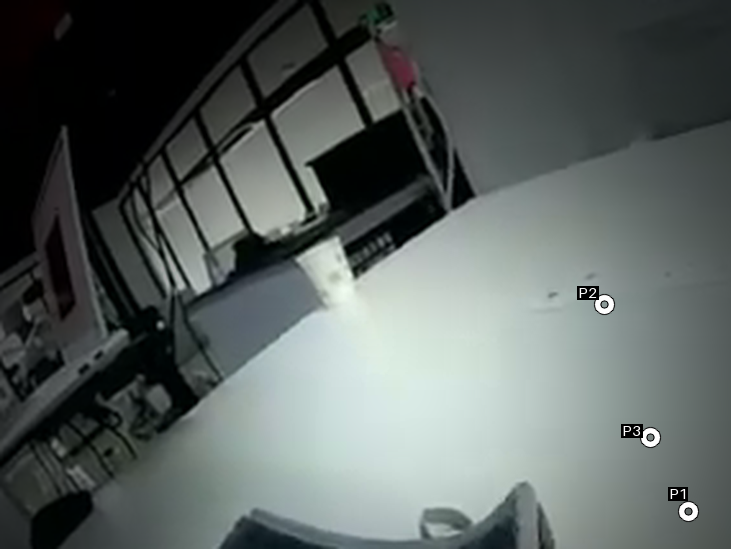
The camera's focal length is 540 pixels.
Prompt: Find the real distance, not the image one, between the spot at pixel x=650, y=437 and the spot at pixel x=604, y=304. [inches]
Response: Around 4.7 in.

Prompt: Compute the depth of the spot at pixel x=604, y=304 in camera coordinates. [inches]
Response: Around 10.2 in.

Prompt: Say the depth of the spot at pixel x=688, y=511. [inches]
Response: Around 4.5 in.

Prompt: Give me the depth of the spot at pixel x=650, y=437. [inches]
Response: Around 5.9 in.

